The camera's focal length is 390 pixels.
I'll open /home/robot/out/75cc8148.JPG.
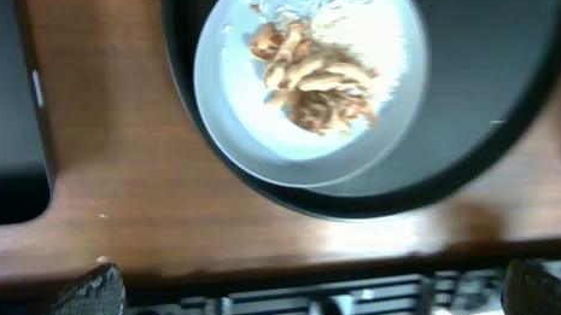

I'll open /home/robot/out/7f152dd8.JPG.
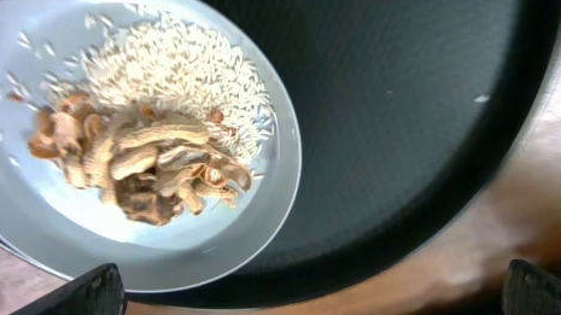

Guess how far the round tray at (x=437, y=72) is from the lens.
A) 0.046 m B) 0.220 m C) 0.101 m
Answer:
B
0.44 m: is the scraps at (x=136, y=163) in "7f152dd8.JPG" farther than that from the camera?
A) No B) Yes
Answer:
A
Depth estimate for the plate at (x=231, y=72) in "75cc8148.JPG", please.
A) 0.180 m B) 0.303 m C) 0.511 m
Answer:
B
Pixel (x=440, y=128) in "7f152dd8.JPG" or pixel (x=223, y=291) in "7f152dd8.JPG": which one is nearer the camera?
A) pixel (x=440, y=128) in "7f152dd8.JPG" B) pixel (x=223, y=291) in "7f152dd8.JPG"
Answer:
A
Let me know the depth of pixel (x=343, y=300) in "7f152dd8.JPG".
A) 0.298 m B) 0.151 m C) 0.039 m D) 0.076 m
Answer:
A
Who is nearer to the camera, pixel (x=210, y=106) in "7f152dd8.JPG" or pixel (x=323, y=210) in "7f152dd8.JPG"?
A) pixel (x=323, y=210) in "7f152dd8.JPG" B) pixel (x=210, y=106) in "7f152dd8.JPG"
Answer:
B
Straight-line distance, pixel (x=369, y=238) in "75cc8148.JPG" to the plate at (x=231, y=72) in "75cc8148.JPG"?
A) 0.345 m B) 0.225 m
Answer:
B
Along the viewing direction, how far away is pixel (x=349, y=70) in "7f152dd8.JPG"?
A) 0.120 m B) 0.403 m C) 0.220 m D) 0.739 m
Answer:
C
